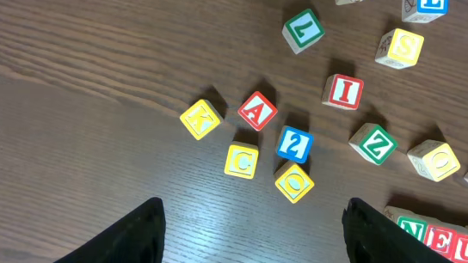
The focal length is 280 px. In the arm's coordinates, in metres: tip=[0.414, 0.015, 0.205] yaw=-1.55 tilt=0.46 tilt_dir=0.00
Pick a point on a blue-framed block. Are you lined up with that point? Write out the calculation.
Blue-framed block: pixel (289, 154)
Spot straight below the gripper: (249, 151)
Error right in the image ≈ 0.039 m
Error up in the image ≈ -0.003 m
Image right, in the arm's axes = (cos(yaw), sin(yaw)) = (cos(-1.55), sin(-1.55)) = (0.021, -1.000)
Image up, in the arm's axes = (-sin(yaw), cos(yaw)) = (1.000, 0.021)
Move = error right · image right + error up · image up = 0.039 · (0.021, -1.000) + (-0.003) · (1.000, 0.021) = (-0.002, -0.039) m
Target = tip + move = (0.414, 0.015) + (-0.002, -0.039) = (0.412, -0.024) m
Distance to move = √((-0.002)² + (-0.039)²) = 0.039 m
Lined up (within 0.02 m)? 0.039 ≥ 0.02, so no
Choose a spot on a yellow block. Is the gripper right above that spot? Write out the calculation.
Yellow block: pixel (201, 119)
Spot straight below the gripper: (249, 151)
Error right in the image ≈ -0.047 m
Error up in the image ≈ 0.031 m
Image right, in the arm's axes = (cos(yaw), sin(yaw)) = (cos(-1.55), sin(-1.55)) = (0.021, -1.000)
Image up, in the arm's axes = (-sin(yaw), cos(yaw)) = (1.000, 0.021)
Move = error right · image right + error up · image up = -0.047 · (0.021, -1.000) + 0.031 · (1.000, 0.021) = (0.030, 0.048) m
Target = tip + move = (0.414, 0.015) + (0.030, 0.048) = (0.444, 0.063) m
Distance to move = √(0.030² + 0.048²) = 0.057 m
Lined up (within 0.02 m)? 0.057 ≥ 0.02, so no
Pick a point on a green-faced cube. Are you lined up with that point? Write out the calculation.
Green-faced cube: pixel (303, 28)
Spot straight below the gripper: (249, 151)
Error right in the image ≈ 0.051 m
Error up in the image ≈ 0.121 m
Image right, in the arm's axes = (cos(yaw), sin(yaw)) = (cos(-1.55), sin(-1.55)) = (0.021, -1.000)
Image up, in the arm's axes = (-sin(yaw), cos(yaw)) = (1.000, 0.021)
Move = error right · image right + error up · image up = 0.051 · (0.021, -1.000) + 0.121 · (1.000, 0.021) = (0.122, -0.048) m
Target = tip + move = (0.414, 0.015) + (0.122, -0.048) = (0.536, -0.033) m
Distance to move = √(0.122² + (-0.048)²) = 0.131 m
Lined up (within 0.02 m)? 0.131 ≥ 0.02, so no
